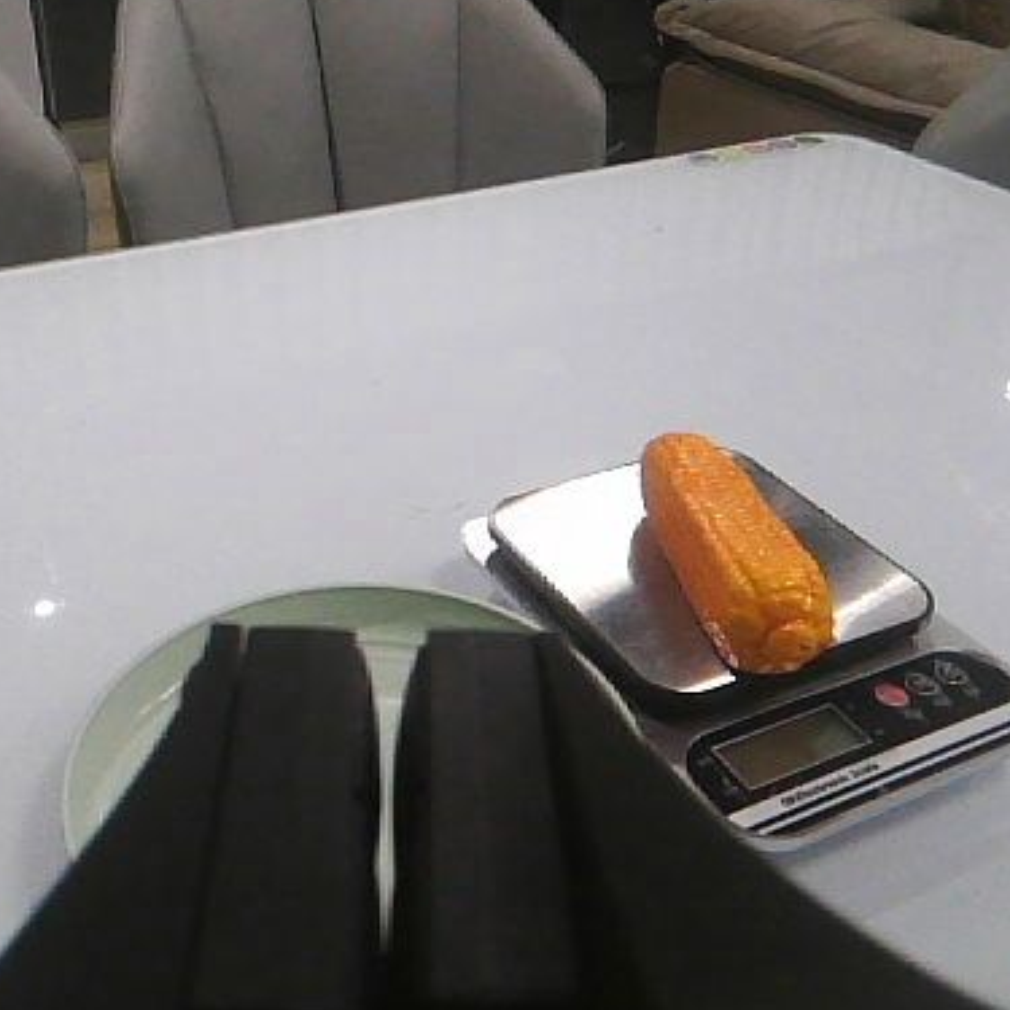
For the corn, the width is 4.2 cm.
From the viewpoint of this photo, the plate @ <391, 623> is 53.1 cm away.
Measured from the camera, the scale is 46.3 cm away.
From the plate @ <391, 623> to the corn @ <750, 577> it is 14.6 cm.
